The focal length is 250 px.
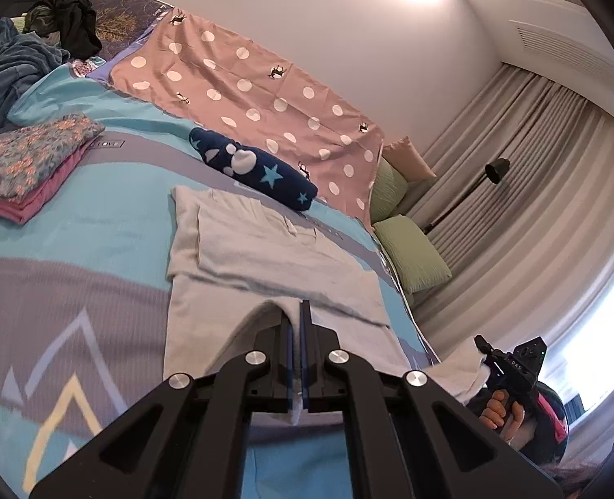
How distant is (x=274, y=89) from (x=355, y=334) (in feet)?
3.65

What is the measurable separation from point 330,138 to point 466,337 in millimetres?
1347

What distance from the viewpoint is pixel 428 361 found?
26.63 inches

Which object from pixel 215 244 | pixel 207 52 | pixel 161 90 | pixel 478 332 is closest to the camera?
pixel 215 244

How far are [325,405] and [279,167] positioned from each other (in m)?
0.59

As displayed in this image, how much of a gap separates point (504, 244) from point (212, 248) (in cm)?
150.4

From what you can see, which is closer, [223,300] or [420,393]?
[420,393]

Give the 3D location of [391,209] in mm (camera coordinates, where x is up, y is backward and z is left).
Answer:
(278, -1651, -590)

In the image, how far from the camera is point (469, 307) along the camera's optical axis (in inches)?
47.22

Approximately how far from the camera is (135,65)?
0.61 meters

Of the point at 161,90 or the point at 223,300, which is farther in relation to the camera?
the point at 161,90

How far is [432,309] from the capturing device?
1.37 m

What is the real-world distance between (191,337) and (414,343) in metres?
0.66

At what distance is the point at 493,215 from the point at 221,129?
147.0cm

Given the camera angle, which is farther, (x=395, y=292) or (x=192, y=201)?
(x=395, y=292)

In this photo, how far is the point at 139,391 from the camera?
146 millimetres

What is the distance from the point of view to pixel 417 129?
5.072 ft

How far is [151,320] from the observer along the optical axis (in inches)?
7.85

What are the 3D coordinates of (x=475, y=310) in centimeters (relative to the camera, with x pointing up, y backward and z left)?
(-35.4, -117.2, -97.0)

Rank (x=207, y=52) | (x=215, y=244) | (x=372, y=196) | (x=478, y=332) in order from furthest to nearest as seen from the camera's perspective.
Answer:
(x=372, y=196), (x=478, y=332), (x=207, y=52), (x=215, y=244)

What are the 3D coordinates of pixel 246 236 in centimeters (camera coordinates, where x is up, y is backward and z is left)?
(2.1, -38.8, 9.6)

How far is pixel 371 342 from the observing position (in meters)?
0.41

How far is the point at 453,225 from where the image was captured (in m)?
1.39
